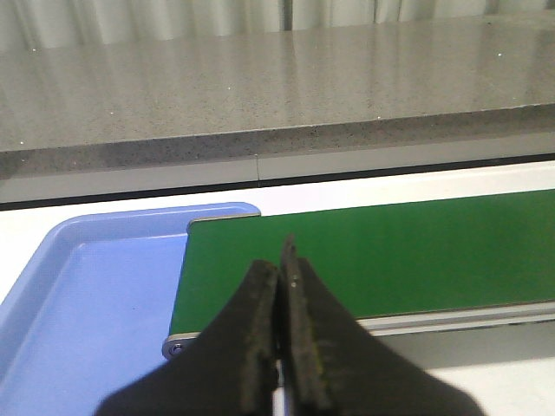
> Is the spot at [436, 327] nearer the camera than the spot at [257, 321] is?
Nope
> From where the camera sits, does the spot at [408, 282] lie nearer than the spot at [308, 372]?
Nope
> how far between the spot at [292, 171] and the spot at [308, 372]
569 mm
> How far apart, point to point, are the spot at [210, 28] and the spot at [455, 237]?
886 mm
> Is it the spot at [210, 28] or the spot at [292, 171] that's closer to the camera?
The spot at [292, 171]
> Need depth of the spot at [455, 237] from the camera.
406 mm
